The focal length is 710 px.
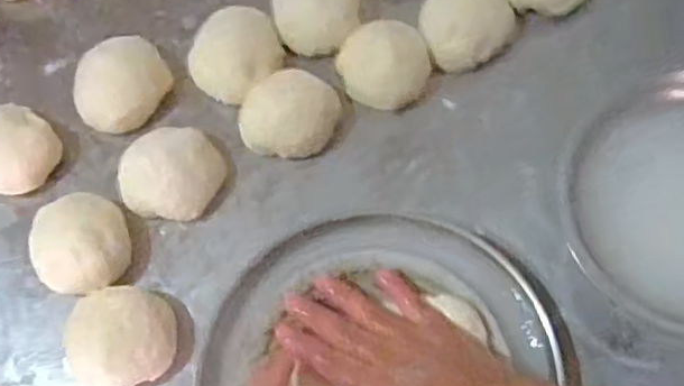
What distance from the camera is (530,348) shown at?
1.532 feet

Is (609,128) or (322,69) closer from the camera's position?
(609,128)

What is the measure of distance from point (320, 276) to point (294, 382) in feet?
0.248

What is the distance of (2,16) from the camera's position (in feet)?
2.106

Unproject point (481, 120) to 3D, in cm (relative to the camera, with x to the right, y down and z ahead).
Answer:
(11.0, -5.5, 55.7)

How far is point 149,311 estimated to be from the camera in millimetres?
492

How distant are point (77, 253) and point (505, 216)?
1.000 ft

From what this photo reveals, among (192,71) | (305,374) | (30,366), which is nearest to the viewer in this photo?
(305,374)

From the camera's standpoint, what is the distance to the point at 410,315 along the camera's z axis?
462 millimetres

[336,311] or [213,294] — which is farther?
[213,294]

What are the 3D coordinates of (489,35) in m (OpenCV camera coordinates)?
(0.116, -0.121, 0.562)

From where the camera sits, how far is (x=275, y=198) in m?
0.548

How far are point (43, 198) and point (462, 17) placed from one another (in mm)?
351

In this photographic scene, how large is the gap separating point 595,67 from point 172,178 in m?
0.333

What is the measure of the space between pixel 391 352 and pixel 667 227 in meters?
0.227

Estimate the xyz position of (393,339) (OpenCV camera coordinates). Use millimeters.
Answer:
(33, 94, 449)

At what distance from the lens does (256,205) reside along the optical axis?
54.8 centimetres

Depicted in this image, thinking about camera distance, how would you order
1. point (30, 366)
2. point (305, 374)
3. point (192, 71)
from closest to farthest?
1. point (305, 374)
2. point (30, 366)
3. point (192, 71)

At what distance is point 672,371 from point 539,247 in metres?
0.126

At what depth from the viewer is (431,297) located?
18.77 inches

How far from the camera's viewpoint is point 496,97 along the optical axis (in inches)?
22.23

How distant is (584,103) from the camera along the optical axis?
1.772ft
